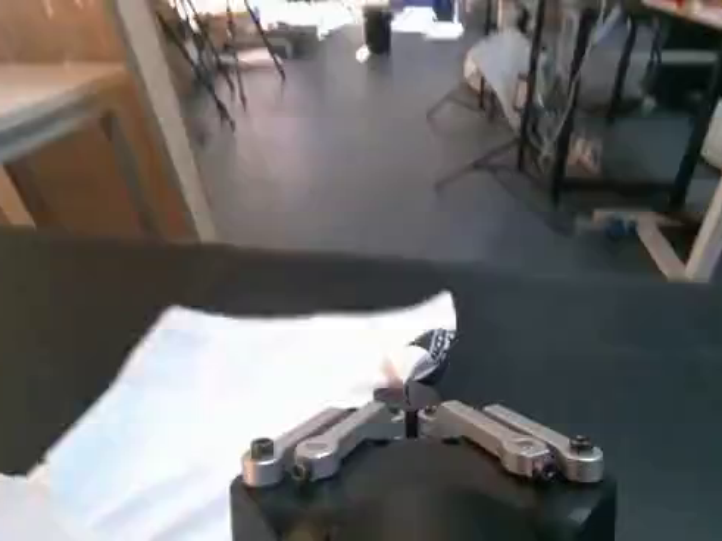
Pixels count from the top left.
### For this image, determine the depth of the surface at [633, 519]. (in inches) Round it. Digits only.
7

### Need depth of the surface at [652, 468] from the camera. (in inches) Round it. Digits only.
8

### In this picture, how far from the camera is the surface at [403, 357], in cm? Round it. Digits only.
25

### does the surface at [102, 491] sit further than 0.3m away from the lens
no

